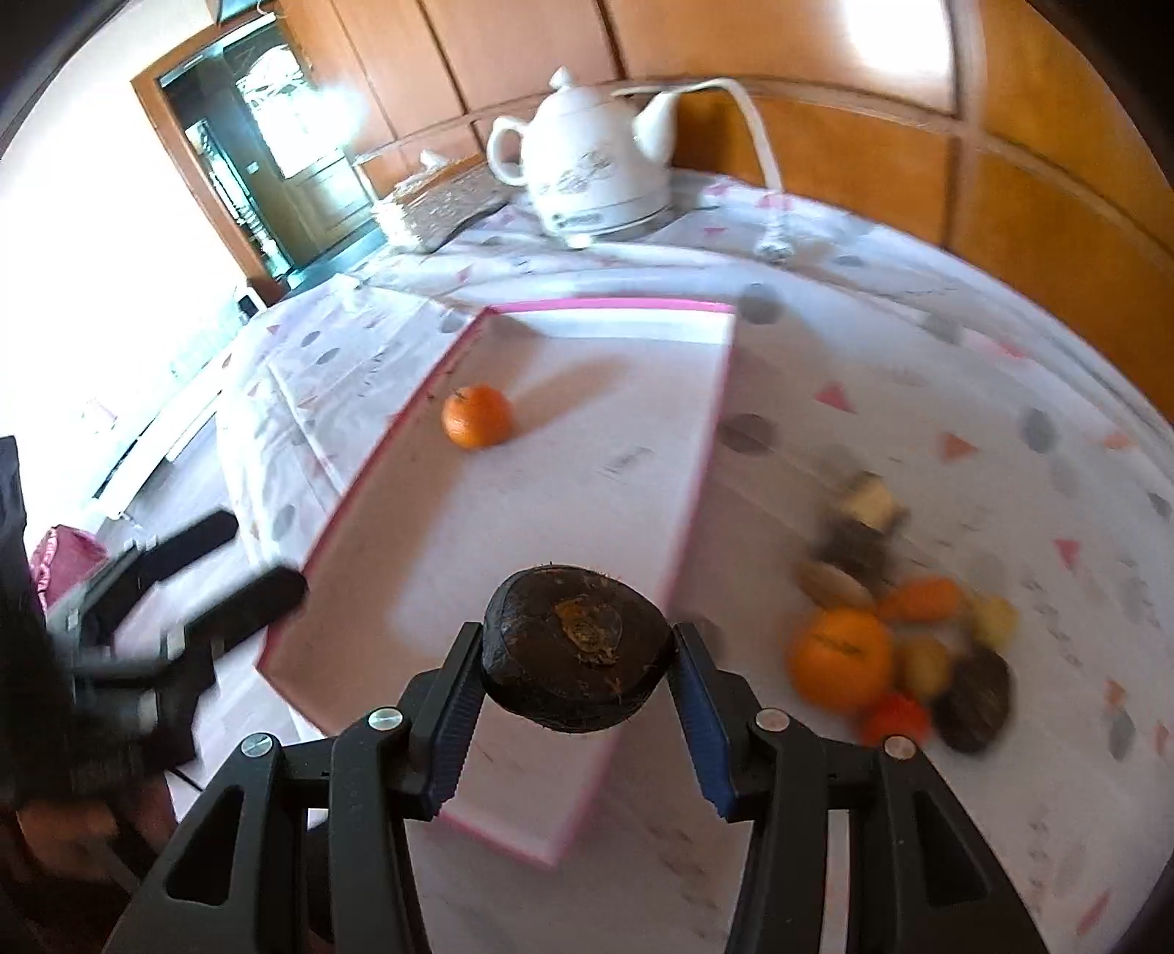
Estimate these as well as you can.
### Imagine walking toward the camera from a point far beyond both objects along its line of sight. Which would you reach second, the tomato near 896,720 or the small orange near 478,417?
the tomato

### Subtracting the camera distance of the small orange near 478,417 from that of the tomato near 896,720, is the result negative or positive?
negative

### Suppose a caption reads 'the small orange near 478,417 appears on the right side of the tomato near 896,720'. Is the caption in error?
yes

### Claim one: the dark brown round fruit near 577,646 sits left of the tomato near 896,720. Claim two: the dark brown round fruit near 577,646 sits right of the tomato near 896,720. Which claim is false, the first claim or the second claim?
the second claim

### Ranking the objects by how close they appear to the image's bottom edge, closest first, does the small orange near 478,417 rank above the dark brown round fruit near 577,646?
no

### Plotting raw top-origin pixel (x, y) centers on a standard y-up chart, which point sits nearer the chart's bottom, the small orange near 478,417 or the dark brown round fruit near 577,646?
the small orange

